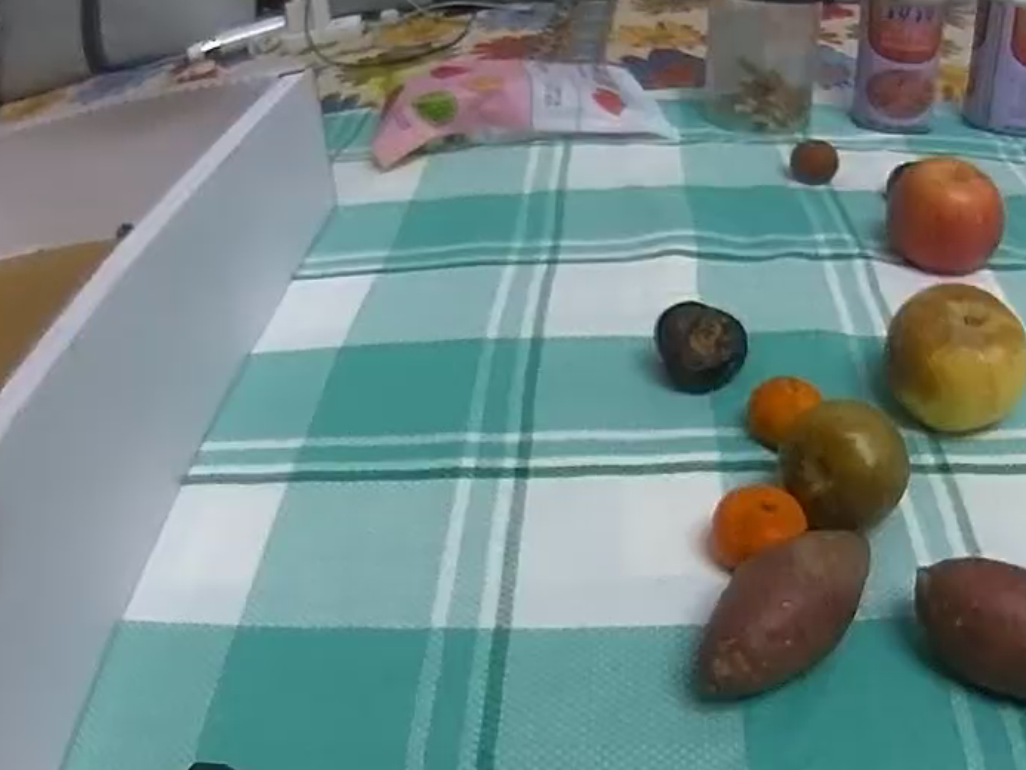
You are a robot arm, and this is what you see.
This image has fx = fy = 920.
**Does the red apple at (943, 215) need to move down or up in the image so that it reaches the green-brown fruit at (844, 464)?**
down

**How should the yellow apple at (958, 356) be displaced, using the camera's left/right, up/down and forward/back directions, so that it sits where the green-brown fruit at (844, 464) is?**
5.7 centimeters to the left; 4.6 centimeters down; 3.4 centimeters back

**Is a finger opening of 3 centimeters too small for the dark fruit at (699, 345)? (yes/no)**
yes

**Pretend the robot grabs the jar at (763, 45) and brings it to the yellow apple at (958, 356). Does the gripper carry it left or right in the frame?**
right

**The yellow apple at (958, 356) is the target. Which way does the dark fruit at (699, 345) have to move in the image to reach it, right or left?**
right

